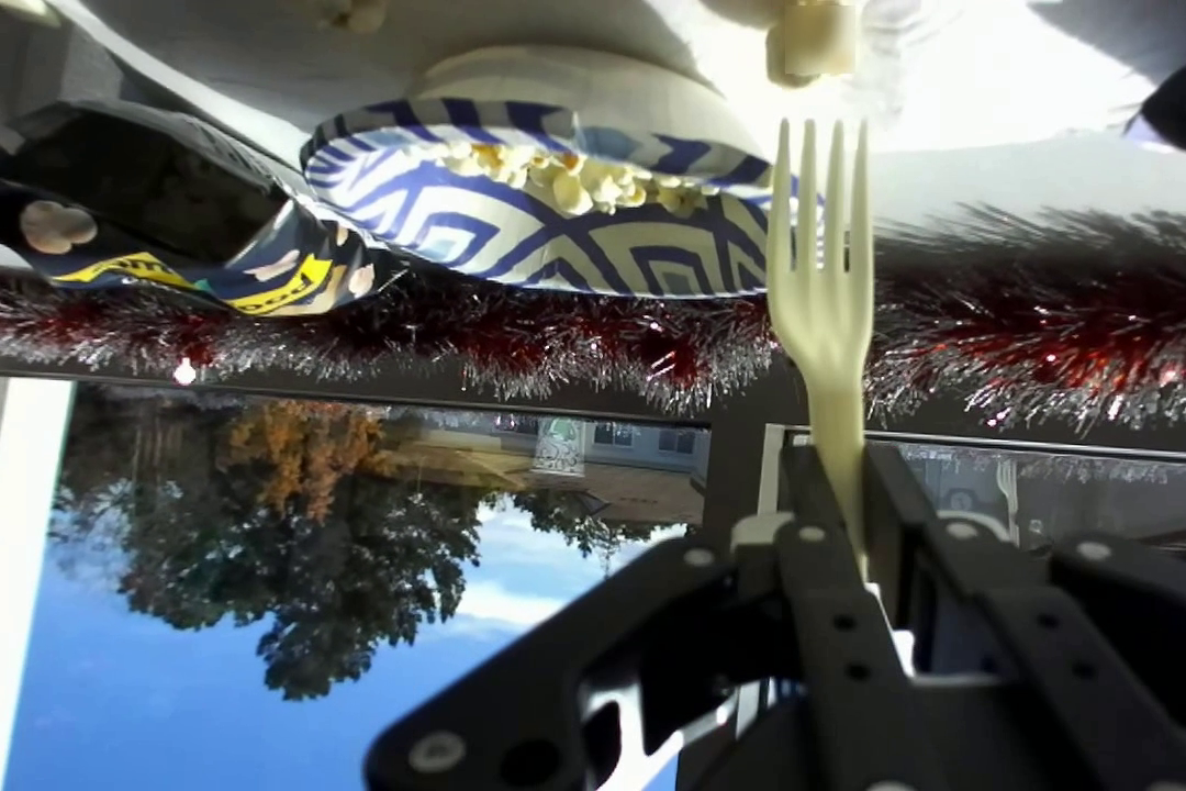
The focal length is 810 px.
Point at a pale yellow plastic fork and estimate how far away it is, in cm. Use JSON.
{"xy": [828, 298], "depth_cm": 16.7}
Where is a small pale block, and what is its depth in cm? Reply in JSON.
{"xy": [819, 43], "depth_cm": 16.8}
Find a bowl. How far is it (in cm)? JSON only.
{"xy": [606, 95], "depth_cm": 17.6}
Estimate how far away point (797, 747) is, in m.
0.085
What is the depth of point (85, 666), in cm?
152.1
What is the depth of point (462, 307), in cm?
49.1
